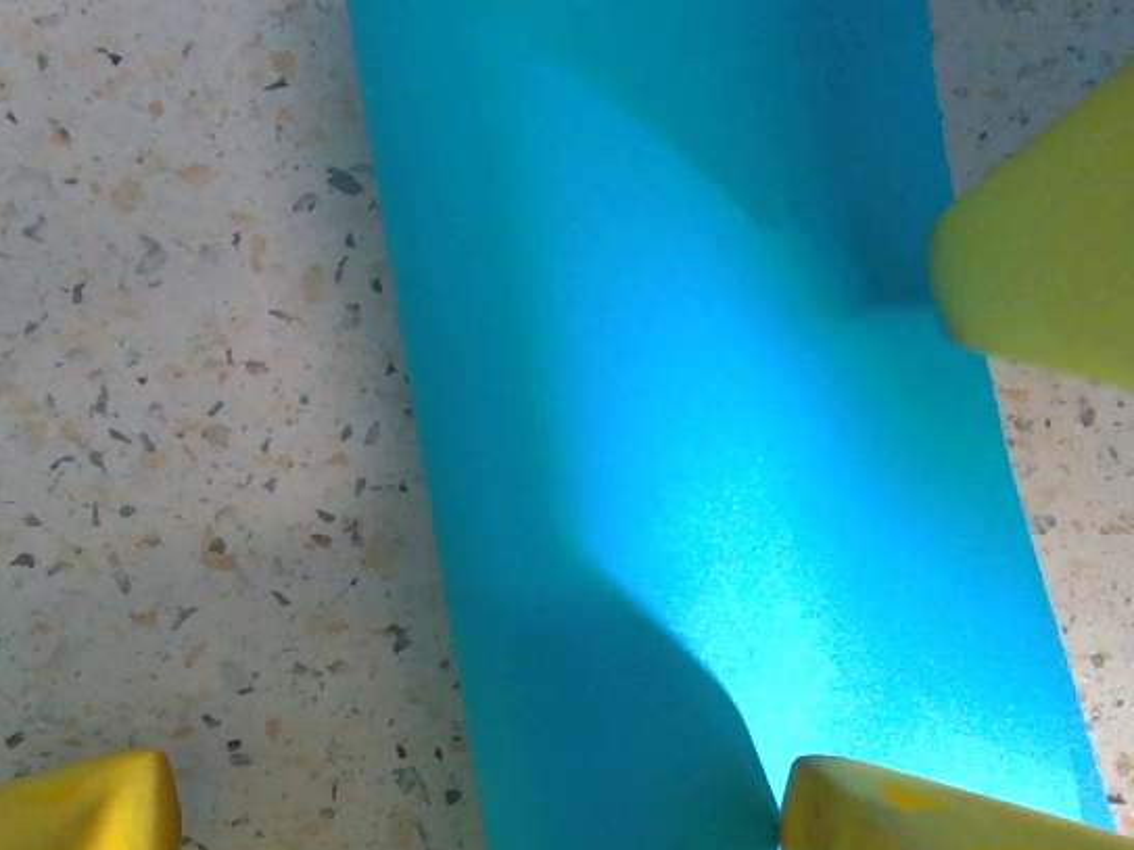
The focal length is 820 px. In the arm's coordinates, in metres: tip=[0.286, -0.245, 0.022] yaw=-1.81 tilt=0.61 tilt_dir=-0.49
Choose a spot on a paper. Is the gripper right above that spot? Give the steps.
Paper: at (698, 416)
Where the gripper would land: (464, 780)
Error right in the image ≈ 0.029 m
Error up in the image ≈ 0.046 m
Image right, in the arm's axes = (cos(yaw), sin(yaw)) = (cos(-1.81), sin(-1.81)) = (-0.237, -0.972)
Image up, in the arm's axes = (-sin(yaw), cos(yaw)) = (0.972, -0.237)
Move = error right × image right + error up × image up = 0.029 × (-0.237, -0.972) + 0.046 × (0.972, -0.237) = (0.038, -0.039) m
New position = tip + move = (0.286, -0.245) + (0.038, -0.039) = (0.324, -0.284) m
Distance to move = √(0.038² + (-0.039)²) = 0.054 m
Lined up (within 0.02 m)? 0.054 ≥ 0.02, so no
